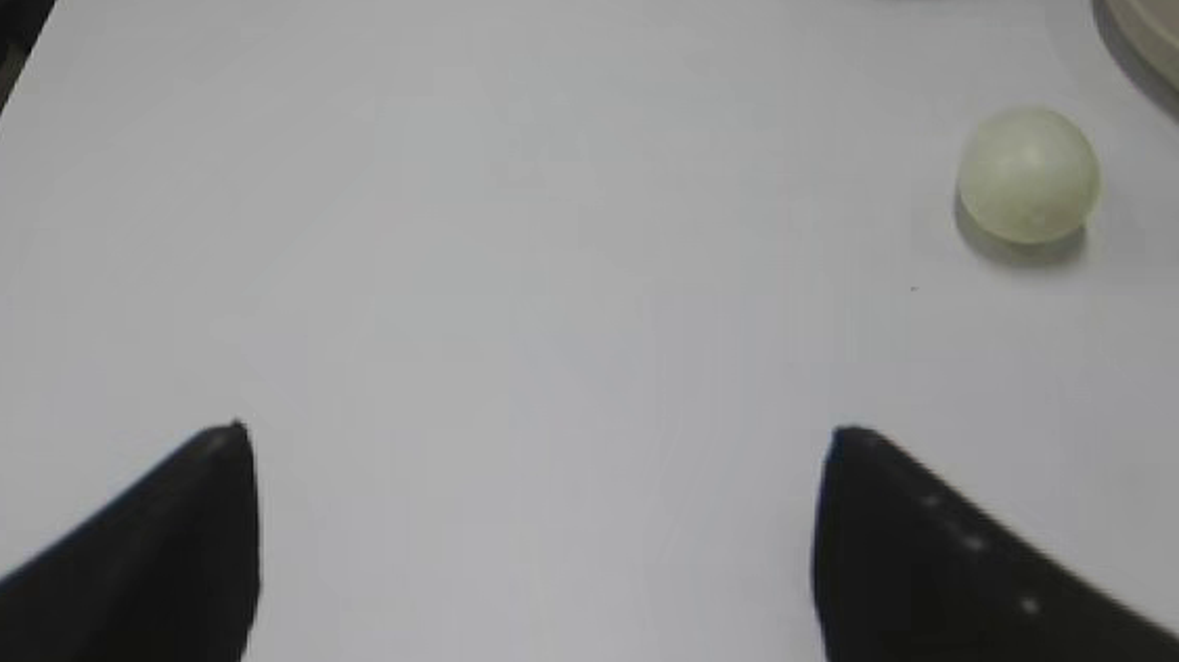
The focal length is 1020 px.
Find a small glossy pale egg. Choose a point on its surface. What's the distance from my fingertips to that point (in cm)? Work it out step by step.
Where the fingertips would meet: pixel (533, 511), depth ≈ 12.0 cm
Small glossy pale egg: pixel (1031, 174), depth ≈ 39.0 cm
Ahead = object depth − fingertip depth = 39.0 − 12.0 = 27.0 cm
Right of the fingertips ≈ 19.2 cm
Down from the fingertips ≈ -5.4 cm
Straight-line distance = √(ahead² + right² + down²) = √(27.0² + 19.2² + (-5.4)²) = 33.6 cm
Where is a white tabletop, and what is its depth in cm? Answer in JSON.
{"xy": [530, 179], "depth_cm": 45.4}
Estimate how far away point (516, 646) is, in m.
0.33
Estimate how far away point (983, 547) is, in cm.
8.9
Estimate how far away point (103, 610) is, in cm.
8.2
